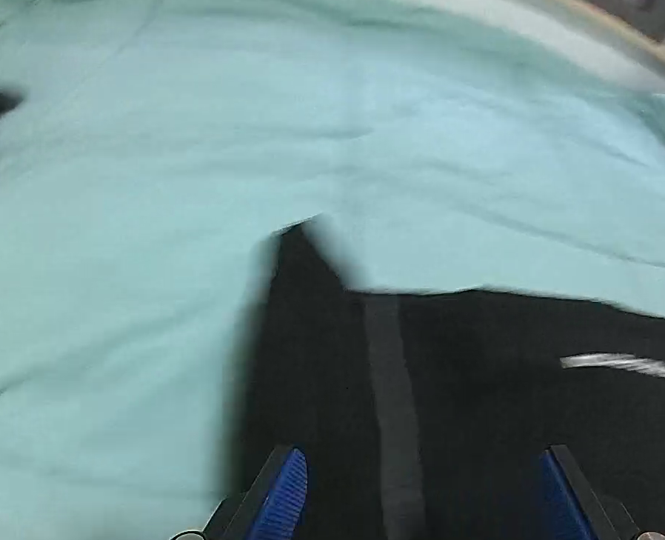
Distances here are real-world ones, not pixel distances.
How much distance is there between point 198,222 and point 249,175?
0.273 ft

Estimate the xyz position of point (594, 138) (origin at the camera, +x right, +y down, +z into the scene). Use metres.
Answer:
(0.495, -0.278, 0.773)

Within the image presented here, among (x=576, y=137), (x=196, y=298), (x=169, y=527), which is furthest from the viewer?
(x=576, y=137)

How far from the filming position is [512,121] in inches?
27.73

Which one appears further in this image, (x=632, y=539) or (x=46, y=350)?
(x=46, y=350)

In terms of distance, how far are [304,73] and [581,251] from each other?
0.447m

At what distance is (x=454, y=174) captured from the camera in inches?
20.90

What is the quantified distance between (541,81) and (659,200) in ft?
1.195

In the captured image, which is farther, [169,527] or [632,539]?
[169,527]

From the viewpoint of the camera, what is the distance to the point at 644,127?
88.9 cm

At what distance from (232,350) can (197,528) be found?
0.384ft

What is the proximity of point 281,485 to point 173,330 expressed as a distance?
0.226 meters

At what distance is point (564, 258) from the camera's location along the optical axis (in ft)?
1.575

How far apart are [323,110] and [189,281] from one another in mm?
322

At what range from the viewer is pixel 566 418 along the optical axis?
0.220 metres

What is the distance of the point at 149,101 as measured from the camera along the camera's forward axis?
49.7 centimetres

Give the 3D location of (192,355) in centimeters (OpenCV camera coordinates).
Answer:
(-9.2, 5.2, 28.6)

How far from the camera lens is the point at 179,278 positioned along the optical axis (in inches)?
13.05

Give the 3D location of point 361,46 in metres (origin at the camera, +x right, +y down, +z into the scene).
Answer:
(0.034, -0.397, 0.748)

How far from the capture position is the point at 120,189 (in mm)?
387

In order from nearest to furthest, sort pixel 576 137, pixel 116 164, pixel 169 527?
pixel 169 527
pixel 116 164
pixel 576 137

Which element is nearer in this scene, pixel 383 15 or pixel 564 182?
pixel 564 182

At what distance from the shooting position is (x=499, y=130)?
657 mm
